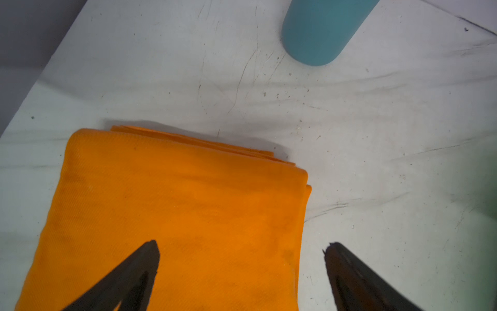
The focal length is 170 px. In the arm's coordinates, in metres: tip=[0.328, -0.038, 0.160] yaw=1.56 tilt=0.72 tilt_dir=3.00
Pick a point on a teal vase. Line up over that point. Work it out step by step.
Teal vase: pixel (322, 33)
Spot straight below the gripper: (235, 225)
Error right in the picture ≈ 0.105 m
Error up in the picture ≈ 0.215 m
Picture right, in the arm's axes = (cos(yaw), sin(yaw)) = (cos(1.56), sin(1.56)) = (0.011, 1.000)
Picture up, in the arm's axes = (-sin(yaw), cos(yaw)) = (-1.000, 0.011)
Move = error right × picture right + error up × picture up = 0.105 × (0.011, 1.000) + 0.215 × (-1.000, 0.011) = (-0.214, 0.107) m
Target = tip + move = (0.328, -0.038) + (-0.214, 0.107) = (0.114, 0.069) m
Distance to move = √((-0.214)² + 0.107²) = 0.239 m
Lined up before the move (within 0.02 m)? 0.239 ≥ 0.02, so no
